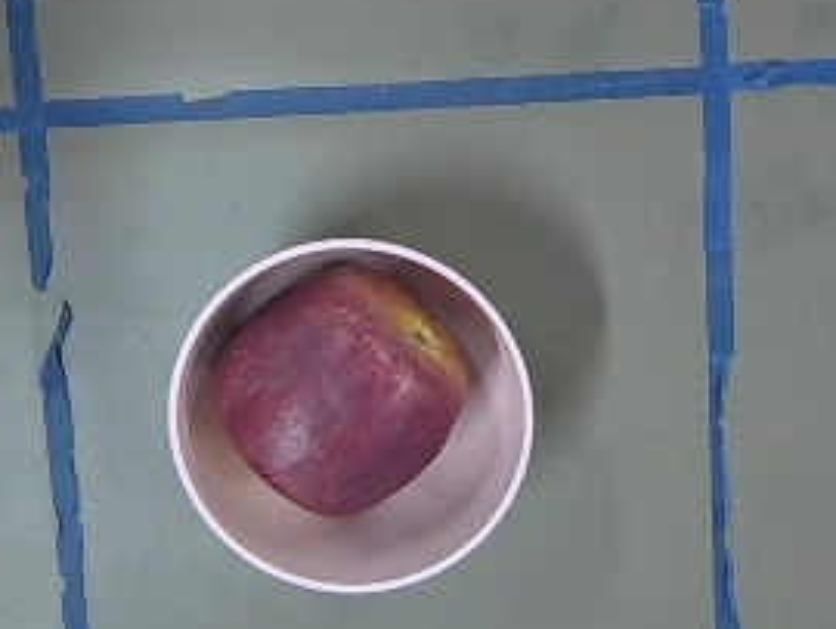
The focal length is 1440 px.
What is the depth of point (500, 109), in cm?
51.3
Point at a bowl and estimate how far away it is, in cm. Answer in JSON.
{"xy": [431, 525], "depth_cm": 51.3}
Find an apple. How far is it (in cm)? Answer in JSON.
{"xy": [342, 385], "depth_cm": 48.3}
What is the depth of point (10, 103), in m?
0.508
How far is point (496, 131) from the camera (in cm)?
51.5
